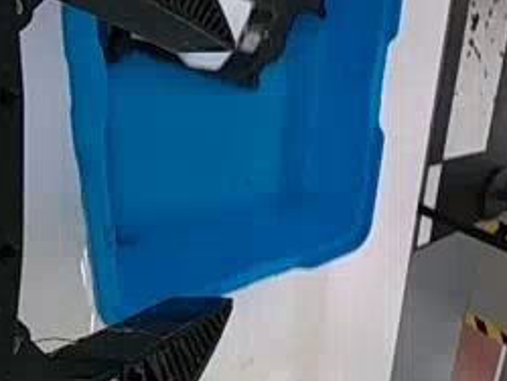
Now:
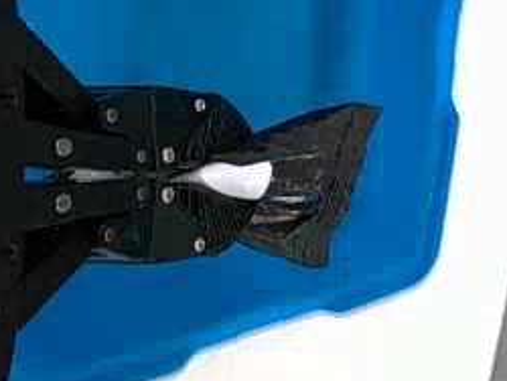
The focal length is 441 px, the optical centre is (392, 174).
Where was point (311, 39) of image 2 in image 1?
[282, 81]
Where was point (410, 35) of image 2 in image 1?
[351, 80]
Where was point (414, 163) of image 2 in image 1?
[354, 164]
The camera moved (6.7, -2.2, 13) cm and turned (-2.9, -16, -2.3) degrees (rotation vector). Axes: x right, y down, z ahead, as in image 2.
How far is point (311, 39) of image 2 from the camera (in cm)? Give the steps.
Match in image 1: (282, 81)
Lens distortion: small
With the camera's turn undone = (282, 81) rotated by (2.9, 16, 2.3) degrees = (411, 58)
Parallax in x = 411 - 311 = 100 px
Pixels from centre = 411 - 392 = 19 px
Depth = (focal length · move right - pixels from centre · move ahead) / parallax = (441 · 6.7 - 19 · 13) / 100 = (2954.7 - 247) / 100 = 2707.7 / 100 = 27.1 cm
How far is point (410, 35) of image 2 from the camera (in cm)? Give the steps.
Match in image 1: (351, 80)
Lens distortion: small
With the camera's turn undone = (351, 80) rotated by (2.9, 16, 2.3) degrees = (480, 56)
Parallax in x = 480 - 410 = 70 px
Pixels from centre = 480 - 392 = 88 px
Depth = (focal length · move right - pixels from centre · move ahead) / parallax = (441 · 6.7 - 88 · 13) / 70 = (2954.7 - 1144) / 70 = 1810.7 / 70 = 25.9 cm
